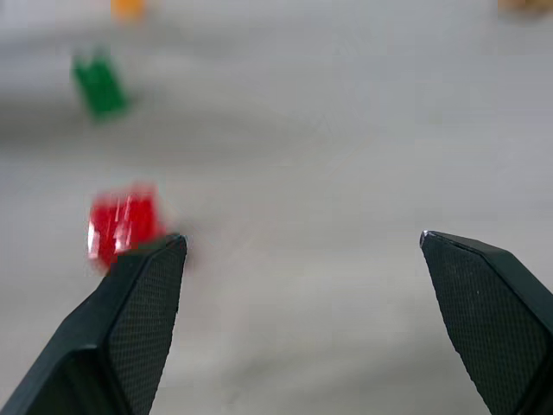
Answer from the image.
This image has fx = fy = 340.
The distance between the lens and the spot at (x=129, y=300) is 6 centimeters.
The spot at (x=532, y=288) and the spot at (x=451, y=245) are 2 centimeters apart.
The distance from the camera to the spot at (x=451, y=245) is 9 centimeters.
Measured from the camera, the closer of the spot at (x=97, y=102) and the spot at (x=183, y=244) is the spot at (x=183, y=244).
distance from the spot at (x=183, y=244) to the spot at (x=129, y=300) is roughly 4 centimeters
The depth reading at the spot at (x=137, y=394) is 7 centimeters.
